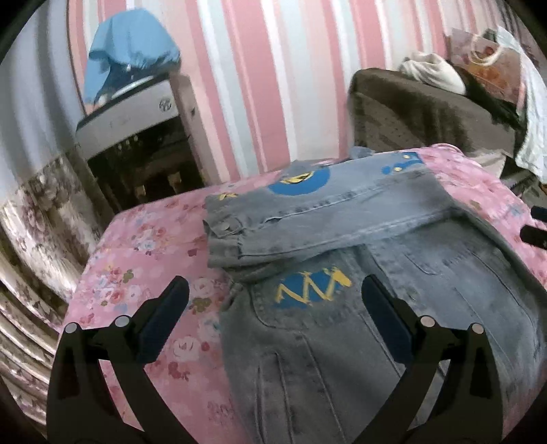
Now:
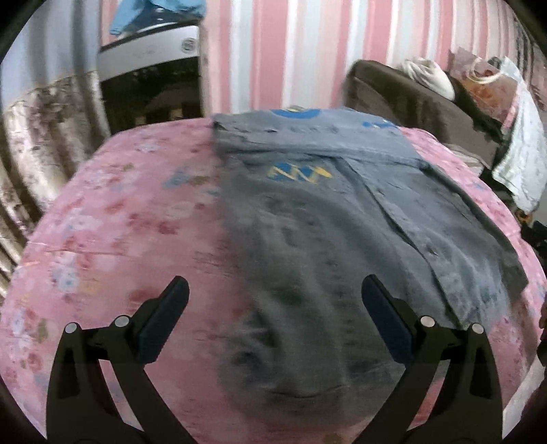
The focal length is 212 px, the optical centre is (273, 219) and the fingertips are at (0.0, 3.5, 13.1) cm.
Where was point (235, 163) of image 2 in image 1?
[233, 291]
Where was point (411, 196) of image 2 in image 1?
[447, 282]
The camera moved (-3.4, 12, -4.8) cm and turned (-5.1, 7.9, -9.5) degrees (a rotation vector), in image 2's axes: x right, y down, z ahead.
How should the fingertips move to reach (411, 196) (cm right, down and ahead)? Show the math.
In image 1: (447, 282)
Lens distortion: too large to triangulate
Depth ≈ 25.4 cm
Right of the camera ≈ 19.6 cm
Down from the camera ≈ -3.3 cm
Offset = (right, down, depth) - fingertips = (19.6, -3.3, 25.4) - (0.0, 3.5, 13.1) = (19.6, -6.8, 12.3) cm
Would closing now pinch that exact spot? no
